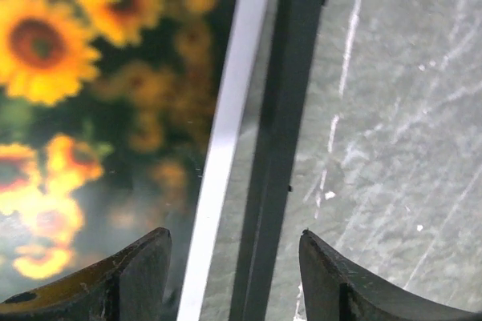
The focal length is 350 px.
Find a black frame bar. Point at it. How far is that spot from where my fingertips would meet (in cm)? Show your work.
Where the fingertips would meet: at (233, 235), depth ~ 14.9 cm
Black frame bar: at (297, 22), depth ~ 21.0 cm
Ahead = object depth - fingertip depth = 21.0 - 14.9 = 6.1 cm
Right of the fingertips ~ 3.6 cm
Down from the fingertips ~ -12.3 cm
Distance = sqrt(ahead**2 + right**2 + down**2) = sqrt(6.1**2 + 3.6**2 + (-12.3)**2) = 14.2 cm
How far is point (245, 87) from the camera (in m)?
0.226
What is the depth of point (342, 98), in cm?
25.4
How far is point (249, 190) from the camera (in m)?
0.252
